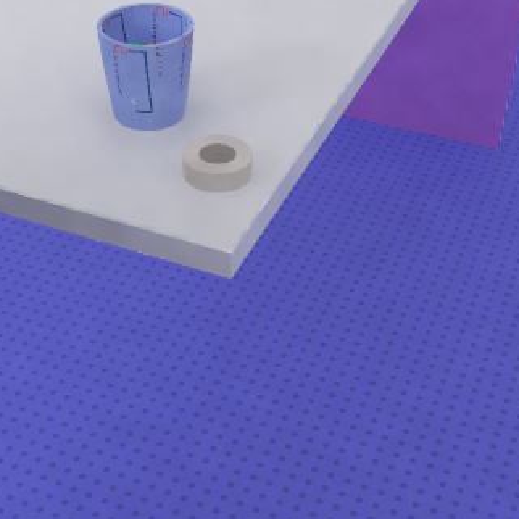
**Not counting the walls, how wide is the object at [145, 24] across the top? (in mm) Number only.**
79

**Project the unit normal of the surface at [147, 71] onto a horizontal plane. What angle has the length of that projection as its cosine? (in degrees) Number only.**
5

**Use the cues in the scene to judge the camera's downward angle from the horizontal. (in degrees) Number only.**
39

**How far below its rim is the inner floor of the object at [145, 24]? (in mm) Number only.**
85

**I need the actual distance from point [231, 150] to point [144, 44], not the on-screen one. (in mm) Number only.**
155

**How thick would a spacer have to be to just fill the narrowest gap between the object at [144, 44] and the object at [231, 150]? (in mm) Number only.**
53

